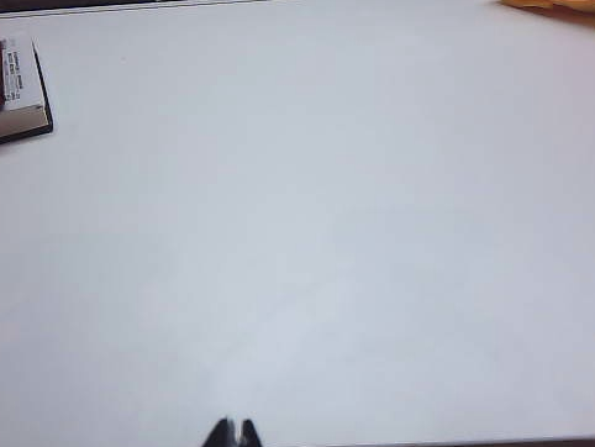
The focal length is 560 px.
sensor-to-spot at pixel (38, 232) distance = 33 centimeters.
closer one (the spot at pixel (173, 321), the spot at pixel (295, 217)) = The spot at pixel (173, 321).
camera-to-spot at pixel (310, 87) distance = 46 centimeters.
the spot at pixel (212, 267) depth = 30 centimeters.
